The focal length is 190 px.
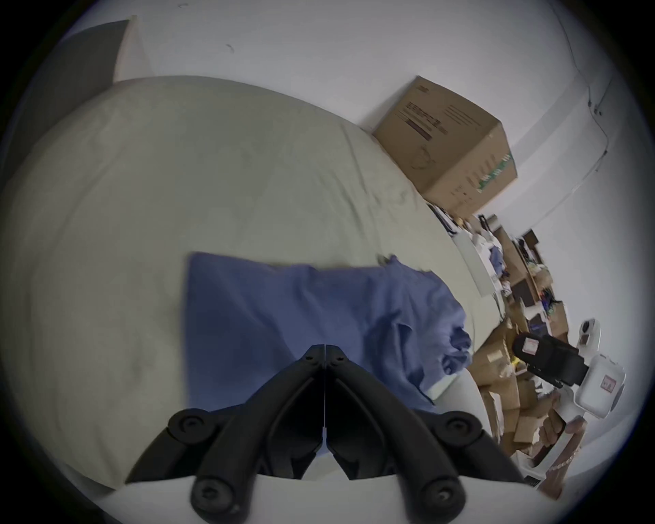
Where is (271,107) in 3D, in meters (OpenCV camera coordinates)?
(-0.181, -0.501, 0.476)

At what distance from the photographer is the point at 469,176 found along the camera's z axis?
647mm

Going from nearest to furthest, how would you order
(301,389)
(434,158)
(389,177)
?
(301,389), (389,177), (434,158)

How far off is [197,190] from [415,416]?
283 mm

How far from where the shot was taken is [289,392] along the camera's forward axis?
0.060 meters

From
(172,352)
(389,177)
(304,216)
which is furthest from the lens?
(389,177)

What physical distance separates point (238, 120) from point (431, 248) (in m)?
0.574

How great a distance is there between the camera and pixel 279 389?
0.061 m

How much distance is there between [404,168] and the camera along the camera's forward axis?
809 millimetres

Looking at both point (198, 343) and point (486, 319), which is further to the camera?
point (486, 319)

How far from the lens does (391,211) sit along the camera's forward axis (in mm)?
439

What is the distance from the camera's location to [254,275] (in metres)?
0.179

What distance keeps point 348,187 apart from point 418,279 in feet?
0.764

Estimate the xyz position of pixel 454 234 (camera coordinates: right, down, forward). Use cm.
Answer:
(50.7, -11.4, 66.9)

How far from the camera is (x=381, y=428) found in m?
0.043

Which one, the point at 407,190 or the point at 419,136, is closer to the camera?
the point at 407,190

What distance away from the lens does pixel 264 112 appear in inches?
16.62

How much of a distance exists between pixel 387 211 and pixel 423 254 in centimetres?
13.3

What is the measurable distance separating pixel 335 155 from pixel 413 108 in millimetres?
723

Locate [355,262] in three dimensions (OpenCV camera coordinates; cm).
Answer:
(4.0, 0.0, 27.5)

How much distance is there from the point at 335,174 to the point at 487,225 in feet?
4.854

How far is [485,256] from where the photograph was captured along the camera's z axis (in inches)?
24.92

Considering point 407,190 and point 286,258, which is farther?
point 407,190
